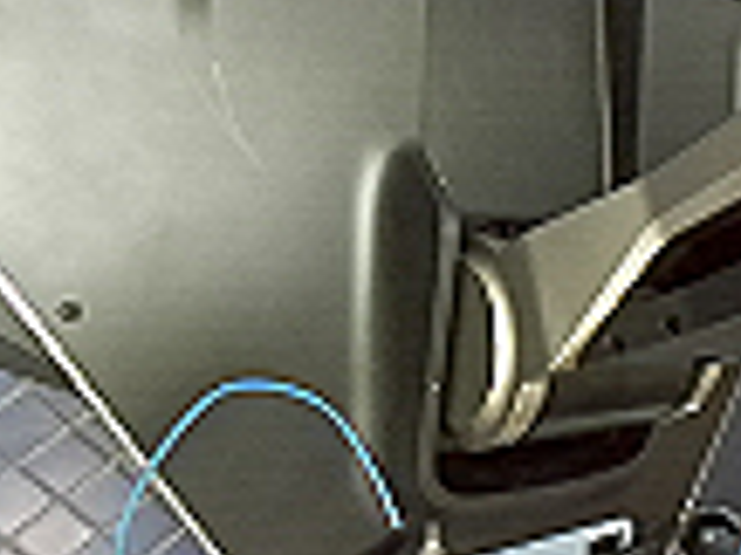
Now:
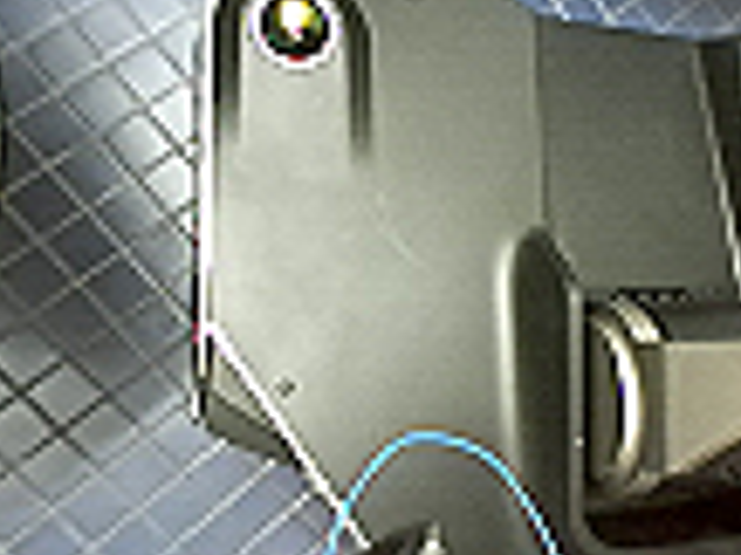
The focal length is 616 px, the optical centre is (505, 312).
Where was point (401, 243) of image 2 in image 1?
[240, 136]
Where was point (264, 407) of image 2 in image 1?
[36, 337]
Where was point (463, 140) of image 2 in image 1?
[329, 14]
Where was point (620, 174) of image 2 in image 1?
[505, 88]
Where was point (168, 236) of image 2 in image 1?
out of view
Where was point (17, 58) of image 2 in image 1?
out of view
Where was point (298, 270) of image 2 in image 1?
[91, 155]
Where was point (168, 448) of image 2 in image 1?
out of view
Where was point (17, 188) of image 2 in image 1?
out of view
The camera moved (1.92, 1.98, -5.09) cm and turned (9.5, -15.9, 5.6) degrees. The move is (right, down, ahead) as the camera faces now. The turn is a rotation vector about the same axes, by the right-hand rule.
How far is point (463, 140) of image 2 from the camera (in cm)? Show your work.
Same point in image 1: (329, 14)
Lens distortion: small
With the camera's turn undone = (329, 14) rotated by (-9.5, 15.9, -5.6) degrees = (489, 150)
Parallax in x = 489 − 463 = 26 px
Pixels from centre = 489 − 505 = -16 px
Depth = (focal length × move right − pixels from centre × move ahead) / parallax = (616 × 1.92 − (-16) × (-5.09)) / 26 = (1182.72 − 81.44) / 26 = 1101.28 / 26 = 42.4 cm
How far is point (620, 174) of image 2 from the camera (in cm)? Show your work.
Same point in image 1: (505, 88)
Lens distortion: small
With the camera's turn undone = (505, 88) rotated by (-9.5, 15.9, -5.6) degrees = (659, 186)
Parallax in x = 659 − 620 = 39 px
Pixels from centre = 659 − 505 = 154 px
Depth = (focal length × move right − pixels from centre × move ahead) / parallax = (616 × 1.92 − 154 × (-5.09)) / 39 = (1182.72 − (-783.86)) / 39 = 1966.58 / 39 = 50.4 cm
